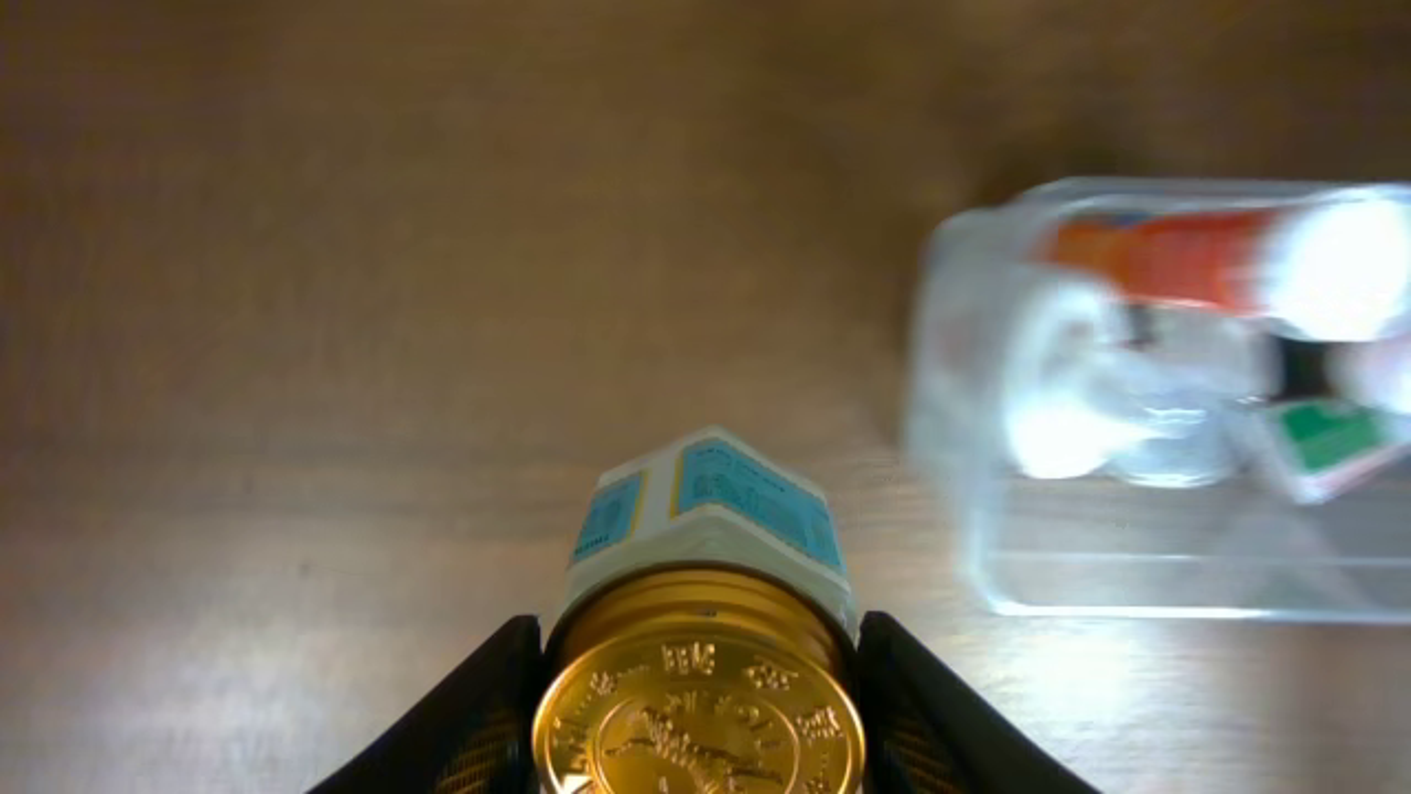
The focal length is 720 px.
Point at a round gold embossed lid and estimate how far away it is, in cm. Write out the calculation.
Pixel: (693, 704)
Edge pixels: (556, 681), (836, 681)
Apparent span = 836 - 556 = 280 px
True span ≈ 3.0 cm
Distance = focal length · true span / apparent span = 720 · 3.0 / 280 = 7.7 cm
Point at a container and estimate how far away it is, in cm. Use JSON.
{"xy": [1081, 548], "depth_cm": 33.2}
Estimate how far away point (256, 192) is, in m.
0.283
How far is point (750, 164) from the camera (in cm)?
28.7
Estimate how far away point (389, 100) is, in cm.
27.7
